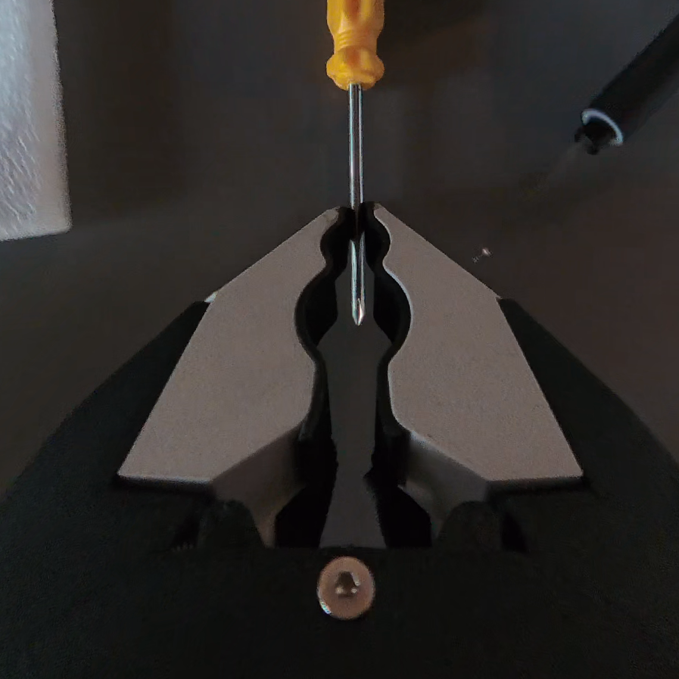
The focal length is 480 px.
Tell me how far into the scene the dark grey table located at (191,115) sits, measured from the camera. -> 5.6 inches
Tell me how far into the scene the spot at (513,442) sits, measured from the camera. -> 2.8 inches
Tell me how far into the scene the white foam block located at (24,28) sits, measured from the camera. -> 4.9 inches
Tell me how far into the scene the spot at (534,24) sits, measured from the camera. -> 5.8 inches
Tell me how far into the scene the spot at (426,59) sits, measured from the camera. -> 5.7 inches
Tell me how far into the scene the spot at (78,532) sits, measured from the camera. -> 2.6 inches
